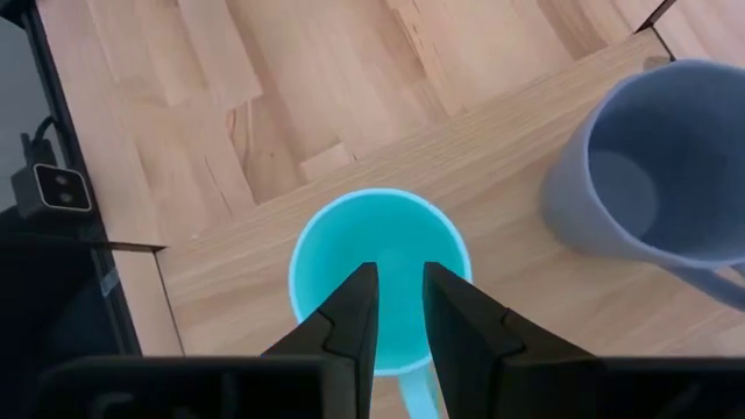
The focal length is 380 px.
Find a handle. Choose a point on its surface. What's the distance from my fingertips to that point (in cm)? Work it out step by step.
Where the fingertips would meet: pixel (408, 277), depth ≈ 10.9 cm
Handle: pixel (414, 380), depth ≈ 17.5 cm
Ahead = object depth - fingertip depth = 17.5 - 10.9 = 6.6 cm
Right of the fingertips ≈ 1.0 cm
Down from the fingertips ≈ 5.9 cm
Straight-line distance = √(ahead² + right² + down²) = √(6.6² + 1.0² + 5.9²) = 8.9 cm
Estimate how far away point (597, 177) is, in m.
0.242
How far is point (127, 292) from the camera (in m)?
0.343
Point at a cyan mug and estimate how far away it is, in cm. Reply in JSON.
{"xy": [378, 226], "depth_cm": 22.6}
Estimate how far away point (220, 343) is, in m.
0.275
